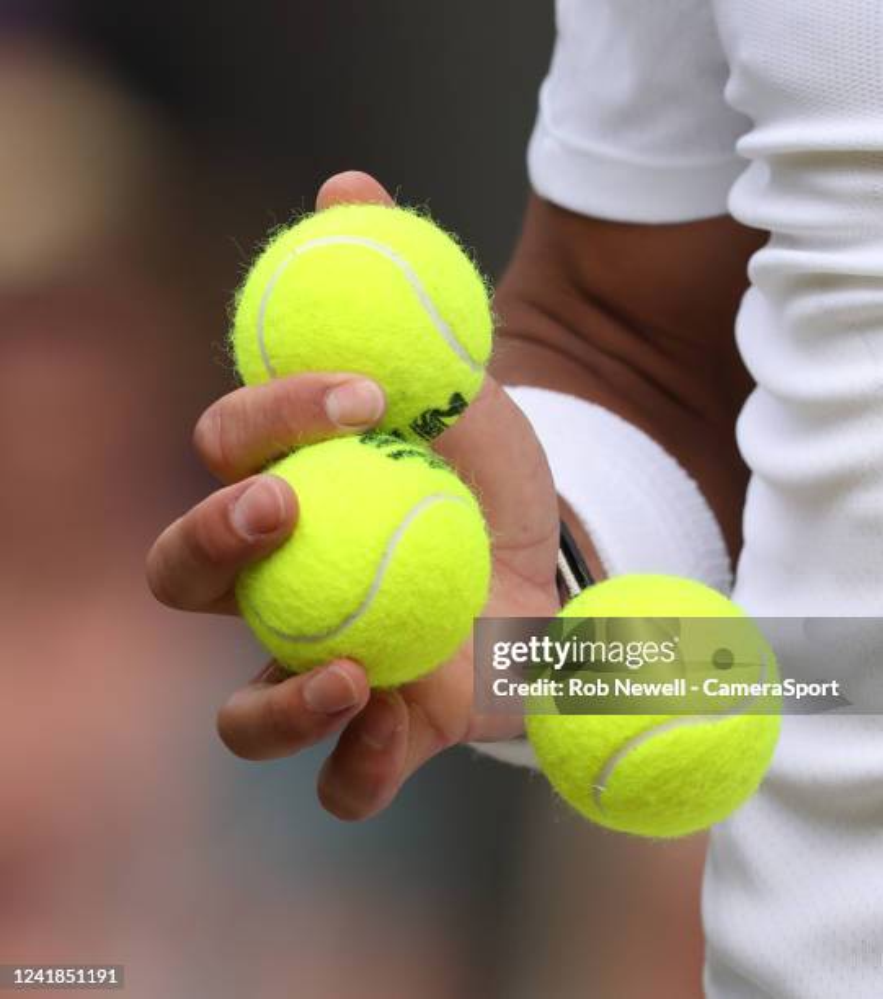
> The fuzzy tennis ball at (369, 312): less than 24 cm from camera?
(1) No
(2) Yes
1
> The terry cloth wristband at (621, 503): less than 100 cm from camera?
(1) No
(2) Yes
2
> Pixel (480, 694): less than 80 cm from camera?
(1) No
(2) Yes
2
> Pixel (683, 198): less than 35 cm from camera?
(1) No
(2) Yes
1
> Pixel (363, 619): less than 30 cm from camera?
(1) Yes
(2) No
2
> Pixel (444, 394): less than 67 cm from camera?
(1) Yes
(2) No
1
